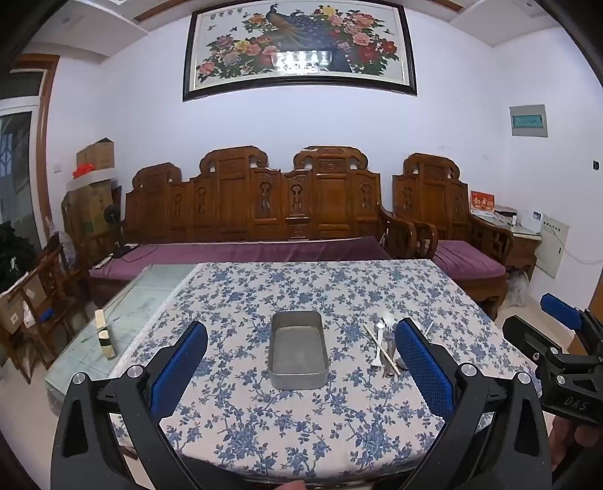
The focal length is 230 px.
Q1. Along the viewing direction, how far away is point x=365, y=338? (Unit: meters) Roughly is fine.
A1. Somewhere near 0.55 m.

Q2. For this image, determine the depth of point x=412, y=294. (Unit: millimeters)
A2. It's about 721 mm away.

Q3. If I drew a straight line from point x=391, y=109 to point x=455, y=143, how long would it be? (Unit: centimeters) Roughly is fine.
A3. Somewhere around 60 cm.

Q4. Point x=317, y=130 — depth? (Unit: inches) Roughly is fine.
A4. 58 in, roughly.

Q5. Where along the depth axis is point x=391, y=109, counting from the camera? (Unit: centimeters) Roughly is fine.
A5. Close to 137 cm.

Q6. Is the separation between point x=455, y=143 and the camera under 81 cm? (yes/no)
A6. No

